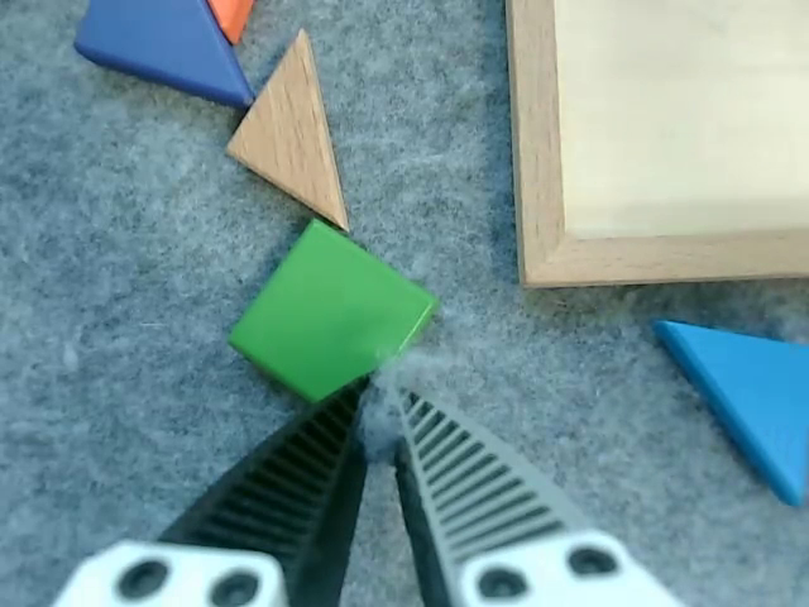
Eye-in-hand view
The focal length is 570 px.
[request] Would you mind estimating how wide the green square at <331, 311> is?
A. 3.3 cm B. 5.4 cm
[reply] A
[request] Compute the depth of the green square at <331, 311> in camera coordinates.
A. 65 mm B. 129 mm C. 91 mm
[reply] B
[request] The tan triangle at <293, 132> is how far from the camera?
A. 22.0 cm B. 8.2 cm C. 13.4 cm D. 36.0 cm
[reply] C
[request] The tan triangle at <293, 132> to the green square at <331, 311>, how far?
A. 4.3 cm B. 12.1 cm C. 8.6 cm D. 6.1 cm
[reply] A
